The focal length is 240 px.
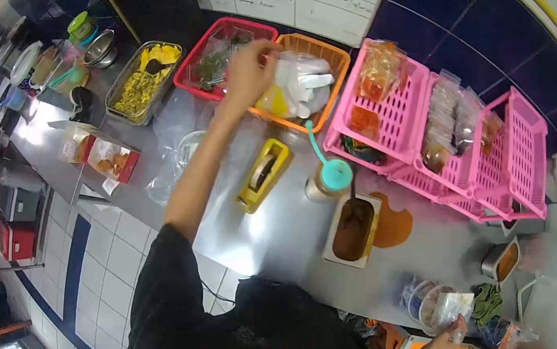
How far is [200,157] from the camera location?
1.167 ft

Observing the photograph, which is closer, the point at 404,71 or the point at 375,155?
the point at 404,71

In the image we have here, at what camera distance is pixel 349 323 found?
1.083 meters

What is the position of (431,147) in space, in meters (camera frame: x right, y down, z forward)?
(0.364, -0.070, 0.495)

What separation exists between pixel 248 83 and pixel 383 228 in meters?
0.538

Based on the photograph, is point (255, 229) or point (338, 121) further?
point (255, 229)

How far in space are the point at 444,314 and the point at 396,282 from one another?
216mm

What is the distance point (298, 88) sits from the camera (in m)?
0.619

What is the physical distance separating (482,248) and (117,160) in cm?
136.1

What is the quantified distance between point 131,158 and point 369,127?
67.8cm

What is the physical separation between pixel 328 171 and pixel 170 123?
1.727 feet

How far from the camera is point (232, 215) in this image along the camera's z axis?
0.655m

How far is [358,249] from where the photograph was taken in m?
0.593

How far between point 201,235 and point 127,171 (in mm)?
312

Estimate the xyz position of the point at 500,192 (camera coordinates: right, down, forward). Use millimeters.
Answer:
(685, 44, 515)

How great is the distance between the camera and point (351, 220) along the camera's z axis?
0.610 m

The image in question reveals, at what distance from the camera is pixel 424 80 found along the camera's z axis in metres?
0.527

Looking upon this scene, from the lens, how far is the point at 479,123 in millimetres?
503

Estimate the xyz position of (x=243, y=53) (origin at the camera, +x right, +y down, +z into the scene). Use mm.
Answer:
(-58, -195, 356)

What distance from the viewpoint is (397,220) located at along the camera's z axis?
0.630 m
